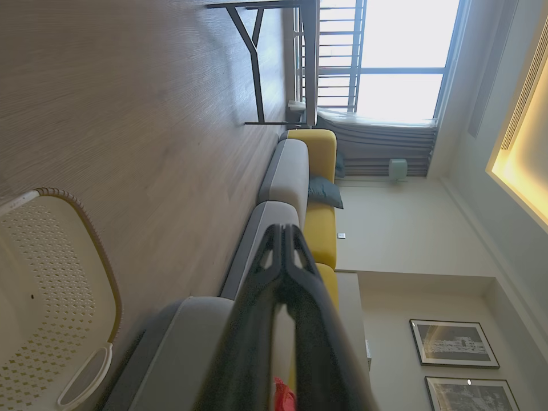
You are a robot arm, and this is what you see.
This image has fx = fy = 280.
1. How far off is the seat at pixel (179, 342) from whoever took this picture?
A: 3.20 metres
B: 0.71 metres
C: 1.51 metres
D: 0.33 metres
B
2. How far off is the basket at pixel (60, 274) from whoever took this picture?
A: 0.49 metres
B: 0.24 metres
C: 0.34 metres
A
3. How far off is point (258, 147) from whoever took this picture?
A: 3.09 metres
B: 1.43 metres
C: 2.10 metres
C
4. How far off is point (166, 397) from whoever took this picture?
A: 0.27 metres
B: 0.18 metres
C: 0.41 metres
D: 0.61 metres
D
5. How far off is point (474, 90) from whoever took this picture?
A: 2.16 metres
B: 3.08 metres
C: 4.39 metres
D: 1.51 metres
B
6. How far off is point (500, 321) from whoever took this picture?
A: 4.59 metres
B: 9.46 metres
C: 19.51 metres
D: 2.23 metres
D
